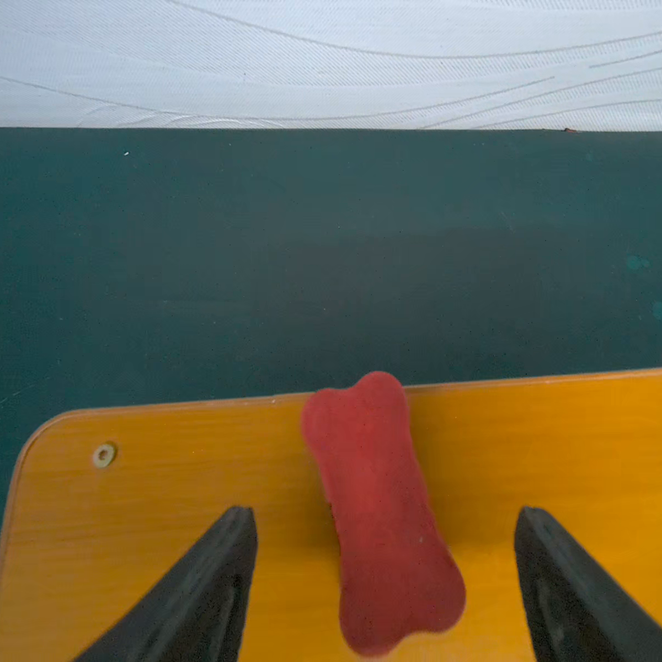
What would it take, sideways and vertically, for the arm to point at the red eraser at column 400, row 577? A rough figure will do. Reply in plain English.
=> Go 0 cm to the right and 2 cm down.
